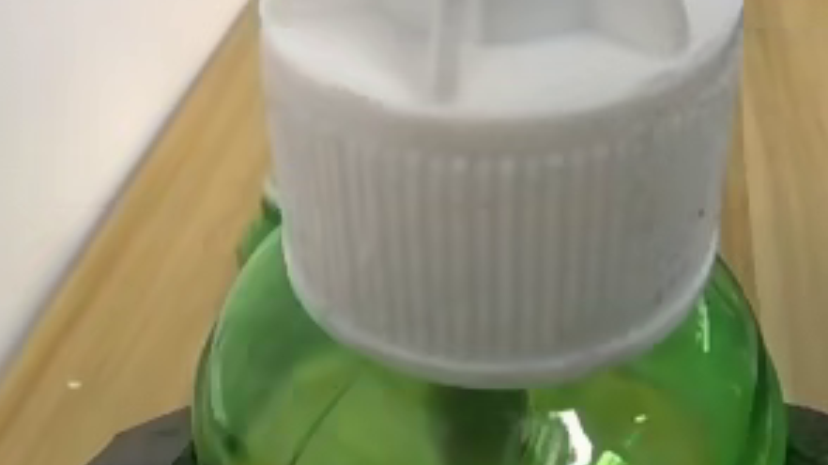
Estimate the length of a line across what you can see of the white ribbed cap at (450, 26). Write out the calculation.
True size ~ 2.4 cm
Edge pixels: (263, 26), (739, 26)
Size in pixels = 739 - 263 = 476 px
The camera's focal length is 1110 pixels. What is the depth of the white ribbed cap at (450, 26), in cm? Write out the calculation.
Depth = focal length * true size / size in pixels = 1110 * 2.4 / 476 = 5.6 cm
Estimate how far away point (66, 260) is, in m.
0.424
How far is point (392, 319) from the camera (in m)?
0.061
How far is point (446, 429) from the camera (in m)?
0.066
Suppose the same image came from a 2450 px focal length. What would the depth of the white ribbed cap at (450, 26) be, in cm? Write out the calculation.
Depth = focal length * true size / size in pixels = 2450 * 2.4 / 476 = 12.4 cm
